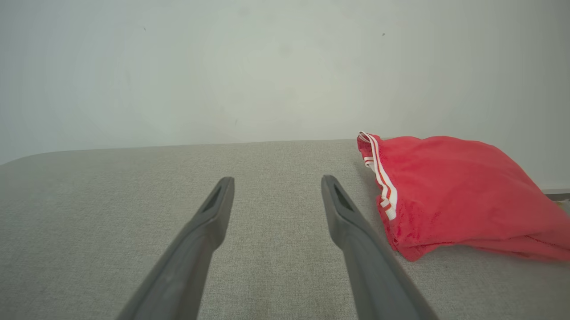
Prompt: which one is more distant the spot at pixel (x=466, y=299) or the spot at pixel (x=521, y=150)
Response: Of the spot at pixel (x=466, y=299) and the spot at pixel (x=521, y=150), the more remote from the camera is the spot at pixel (x=521, y=150).

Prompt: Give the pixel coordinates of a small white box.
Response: I can't answer that: there isn't a small white box in the photo.

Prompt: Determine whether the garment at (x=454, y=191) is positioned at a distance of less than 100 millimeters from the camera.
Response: No

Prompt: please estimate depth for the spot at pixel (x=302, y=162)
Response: The distance from the camera to the spot at pixel (x=302, y=162) is 377 millimeters.

